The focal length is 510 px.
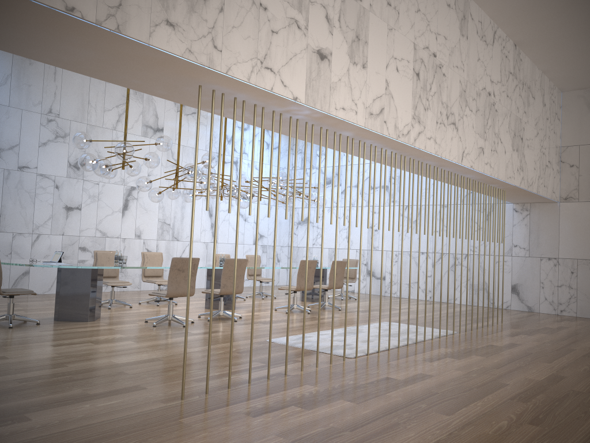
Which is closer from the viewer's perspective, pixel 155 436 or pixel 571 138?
pixel 155 436

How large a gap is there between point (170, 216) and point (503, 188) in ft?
26.0

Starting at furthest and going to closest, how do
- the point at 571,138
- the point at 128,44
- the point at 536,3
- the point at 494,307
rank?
the point at 494,307 → the point at 571,138 → the point at 536,3 → the point at 128,44

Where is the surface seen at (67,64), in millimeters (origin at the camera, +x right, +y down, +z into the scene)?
(-1717, -1183, 3851)

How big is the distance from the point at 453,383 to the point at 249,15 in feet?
12.3

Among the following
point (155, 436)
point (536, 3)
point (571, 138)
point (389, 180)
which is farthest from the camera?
point (389, 180)

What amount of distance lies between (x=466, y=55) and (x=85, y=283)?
6.44 m

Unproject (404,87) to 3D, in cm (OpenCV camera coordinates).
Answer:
(128, -158, 601)

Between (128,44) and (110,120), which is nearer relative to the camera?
(128,44)

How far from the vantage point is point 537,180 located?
10148 millimetres

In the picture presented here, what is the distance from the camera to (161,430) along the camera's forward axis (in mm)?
3267

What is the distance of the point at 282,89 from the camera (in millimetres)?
4385

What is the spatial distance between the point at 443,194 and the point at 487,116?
64.5 inches

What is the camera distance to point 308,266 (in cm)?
957

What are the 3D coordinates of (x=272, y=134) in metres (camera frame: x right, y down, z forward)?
(-0.21, -0.80, 4.69)

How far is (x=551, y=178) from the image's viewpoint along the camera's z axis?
10.9 m

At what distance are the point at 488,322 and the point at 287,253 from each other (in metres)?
8.53

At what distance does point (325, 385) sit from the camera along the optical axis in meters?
4.52

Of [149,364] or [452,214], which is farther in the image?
[452,214]

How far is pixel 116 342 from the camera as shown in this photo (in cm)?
601

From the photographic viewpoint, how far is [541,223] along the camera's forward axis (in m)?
11.6

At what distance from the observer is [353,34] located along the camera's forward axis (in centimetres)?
521

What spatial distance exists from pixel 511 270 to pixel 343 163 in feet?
18.9
